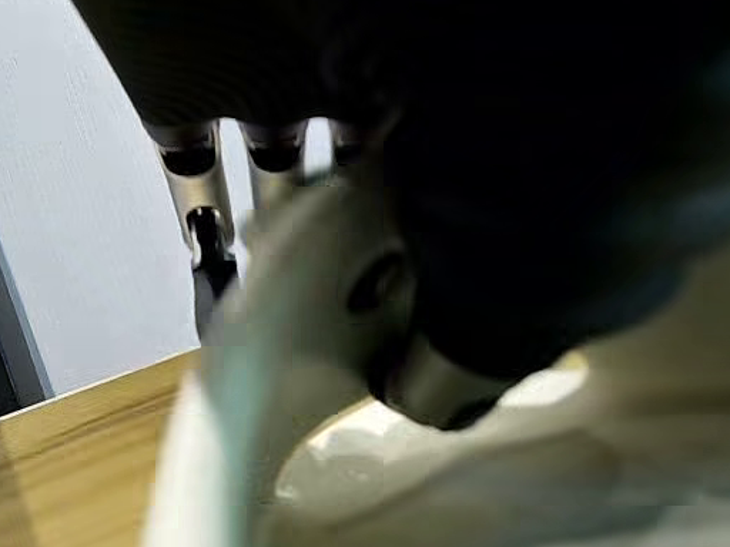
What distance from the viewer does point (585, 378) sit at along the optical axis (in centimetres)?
14.8

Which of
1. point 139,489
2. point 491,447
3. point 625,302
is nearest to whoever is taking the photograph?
point 625,302

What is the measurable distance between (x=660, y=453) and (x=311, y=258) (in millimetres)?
143

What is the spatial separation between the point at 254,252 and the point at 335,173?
0.02 metres

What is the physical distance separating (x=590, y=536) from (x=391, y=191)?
4.63 inches

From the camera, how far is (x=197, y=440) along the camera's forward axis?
0.09m

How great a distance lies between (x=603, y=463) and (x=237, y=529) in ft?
0.37

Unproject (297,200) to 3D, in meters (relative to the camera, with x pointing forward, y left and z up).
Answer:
(0.078, 0.012, 0.012)

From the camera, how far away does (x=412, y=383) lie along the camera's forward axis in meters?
0.08

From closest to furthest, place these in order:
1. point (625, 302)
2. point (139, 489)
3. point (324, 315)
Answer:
point (625, 302)
point (324, 315)
point (139, 489)

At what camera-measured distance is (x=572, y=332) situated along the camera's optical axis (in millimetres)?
67

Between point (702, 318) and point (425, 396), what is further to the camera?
point (702, 318)

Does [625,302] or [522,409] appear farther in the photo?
[522,409]

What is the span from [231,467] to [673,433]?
0.483ft

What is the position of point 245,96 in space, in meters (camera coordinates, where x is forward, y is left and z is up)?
(0.069, 0.018, 0.026)

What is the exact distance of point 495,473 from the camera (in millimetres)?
129

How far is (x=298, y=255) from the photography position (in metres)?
0.08

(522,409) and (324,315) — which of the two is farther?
(522,409)

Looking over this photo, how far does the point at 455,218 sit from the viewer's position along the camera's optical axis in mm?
64

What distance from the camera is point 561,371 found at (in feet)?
0.48

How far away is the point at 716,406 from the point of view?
153 mm

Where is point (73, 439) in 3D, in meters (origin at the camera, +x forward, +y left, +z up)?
(0.110, 0.076, -0.044)

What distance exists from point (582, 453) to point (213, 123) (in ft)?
0.46
